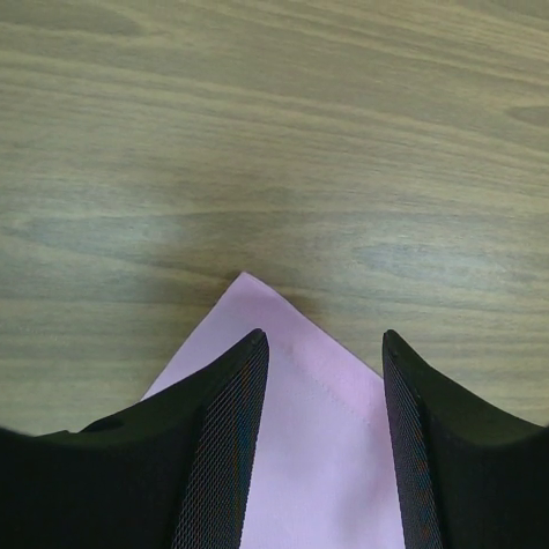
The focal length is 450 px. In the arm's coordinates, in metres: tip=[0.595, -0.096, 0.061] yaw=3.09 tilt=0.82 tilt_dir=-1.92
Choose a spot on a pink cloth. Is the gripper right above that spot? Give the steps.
Pink cloth: at (324, 491)
Going straight down, the gripper lands at: (300, 322)
Offset right in the picture: about 0.010 m
Offset up in the picture: about -0.077 m
Picture right, in the arm's axes = (cos(yaw), sin(yaw)) = (cos(3.09), sin(3.09)) = (-0.999, 0.052)
Picture up, in the arm's axes = (-sin(yaw), cos(yaw)) = (-0.052, -0.999)
Move = offset right * picture right + offset up * picture up = 0.010 * (-0.999, 0.052) + (-0.077) * (-0.052, -0.999) = (-0.006, 0.077) m
Target = tip + move = (0.595, -0.096) + (-0.006, 0.077) = (0.589, -0.019) m
Length of the move = sqrt((-0.006)^2 + 0.077^2) = 0.077 m
Lined up (within 0.02 m)? 0.077 >= 0.02, so no
